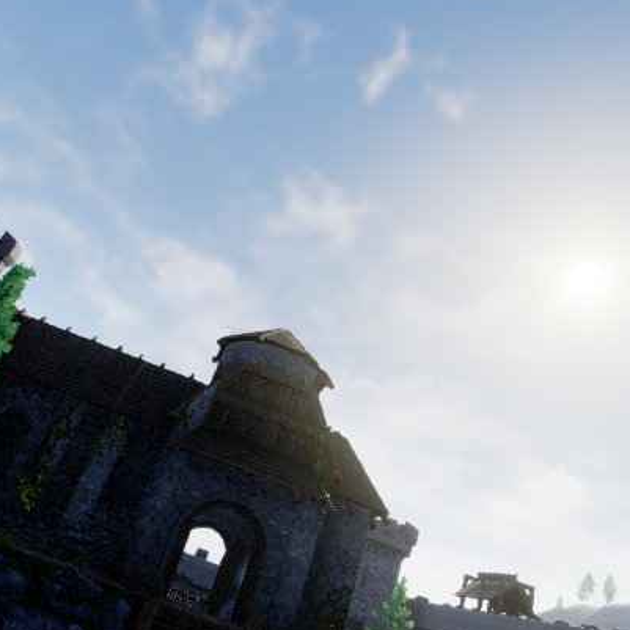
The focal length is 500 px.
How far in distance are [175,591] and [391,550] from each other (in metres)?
32.6

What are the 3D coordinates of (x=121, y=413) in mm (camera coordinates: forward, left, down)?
(20042, 8138, 4253)

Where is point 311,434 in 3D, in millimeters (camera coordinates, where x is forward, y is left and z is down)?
(19282, 189, 4783)

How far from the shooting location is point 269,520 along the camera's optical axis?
1741 cm

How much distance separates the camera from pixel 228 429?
18.5 metres

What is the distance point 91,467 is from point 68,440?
1502mm

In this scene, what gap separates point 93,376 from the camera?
21233 millimetres

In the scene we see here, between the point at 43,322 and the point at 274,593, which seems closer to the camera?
the point at 274,593

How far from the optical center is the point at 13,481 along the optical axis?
1803cm

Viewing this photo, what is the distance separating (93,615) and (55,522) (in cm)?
824

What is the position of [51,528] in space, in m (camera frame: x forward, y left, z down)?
(17.76, 10.20, 8.32)

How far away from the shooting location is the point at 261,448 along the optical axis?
18471 mm

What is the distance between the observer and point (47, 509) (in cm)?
1811

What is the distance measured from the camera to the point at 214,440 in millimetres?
17843

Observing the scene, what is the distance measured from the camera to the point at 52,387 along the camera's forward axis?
19752 mm

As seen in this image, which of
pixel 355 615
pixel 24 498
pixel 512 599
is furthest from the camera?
pixel 355 615

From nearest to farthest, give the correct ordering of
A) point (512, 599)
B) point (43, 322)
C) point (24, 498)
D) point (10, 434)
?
point (24, 498)
point (10, 434)
point (43, 322)
point (512, 599)

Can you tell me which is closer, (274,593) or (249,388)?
(274,593)

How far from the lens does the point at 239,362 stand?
944 inches

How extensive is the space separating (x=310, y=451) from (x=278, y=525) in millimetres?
3017

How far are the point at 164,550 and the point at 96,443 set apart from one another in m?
6.14

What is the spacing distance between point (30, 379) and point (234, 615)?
487 inches
